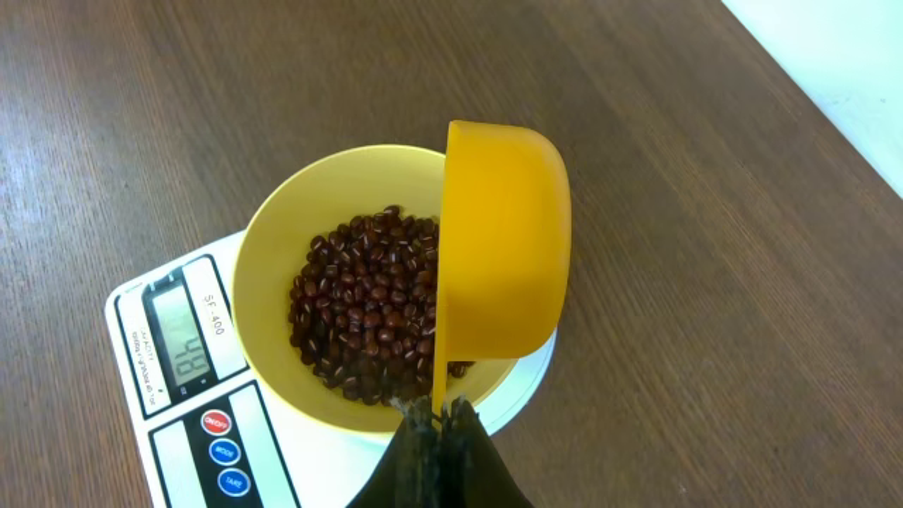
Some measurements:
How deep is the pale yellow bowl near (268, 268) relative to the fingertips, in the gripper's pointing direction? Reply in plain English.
The gripper's remaining advance to be level with the pale yellow bowl near (268, 268) is 10.0 cm.

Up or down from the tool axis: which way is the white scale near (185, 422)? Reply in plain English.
For pointing at the white scale near (185, 422), the required vertical shift in the gripper's own frame is down.

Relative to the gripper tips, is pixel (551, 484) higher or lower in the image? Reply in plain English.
Pixel (551, 484) is lower in the image.

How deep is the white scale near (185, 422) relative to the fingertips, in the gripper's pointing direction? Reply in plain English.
The gripper's remaining advance to be level with the white scale near (185, 422) is 9.1 cm.

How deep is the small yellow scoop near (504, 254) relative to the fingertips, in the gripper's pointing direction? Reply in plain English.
The gripper's remaining advance to be level with the small yellow scoop near (504, 254) is 2.1 cm.

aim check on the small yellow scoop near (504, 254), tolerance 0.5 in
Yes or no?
No.

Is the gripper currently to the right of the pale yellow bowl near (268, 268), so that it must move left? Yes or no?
Yes.

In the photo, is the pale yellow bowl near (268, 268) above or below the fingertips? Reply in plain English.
The pale yellow bowl near (268, 268) appears above the fingertips in the photo.

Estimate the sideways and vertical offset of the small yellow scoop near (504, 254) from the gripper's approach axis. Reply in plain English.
Aligning the claw with the small yellow scoop near (504, 254) in gripper coordinates takes 1.3 cm to the right and 2.8 cm up.

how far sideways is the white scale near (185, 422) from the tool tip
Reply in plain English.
Measured sideways from the fingers, the position of the white scale near (185, 422) is 12.5 cm to the left.

